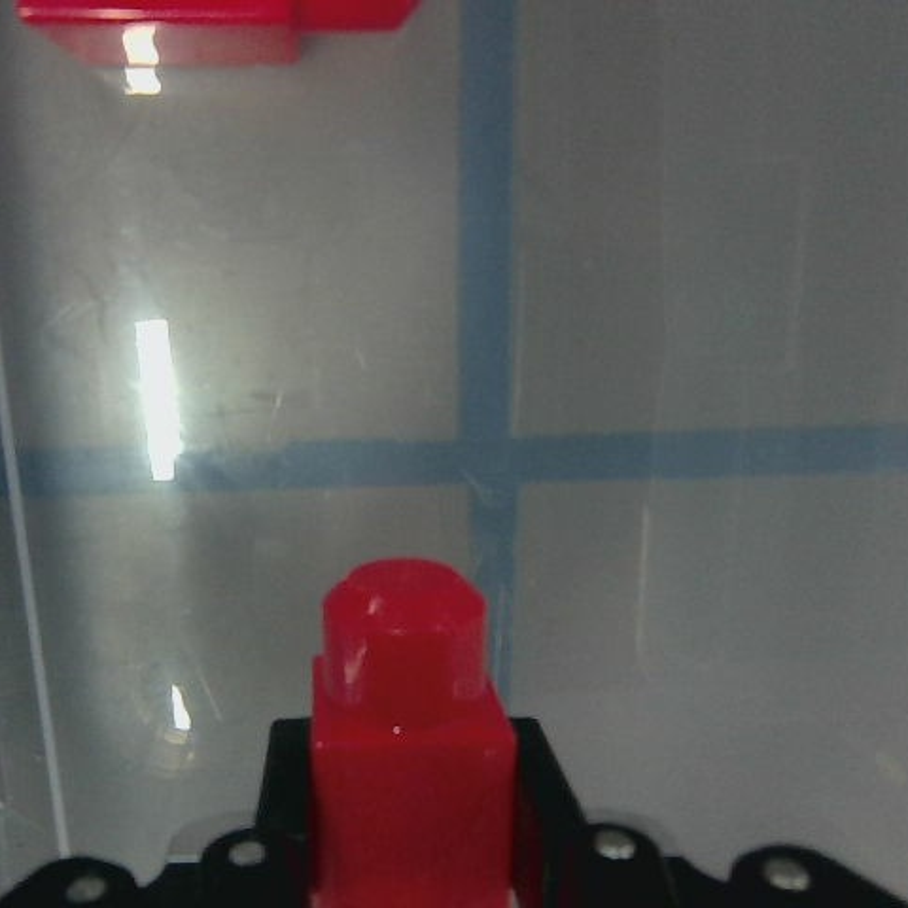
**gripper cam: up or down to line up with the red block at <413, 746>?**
Move the hand up.

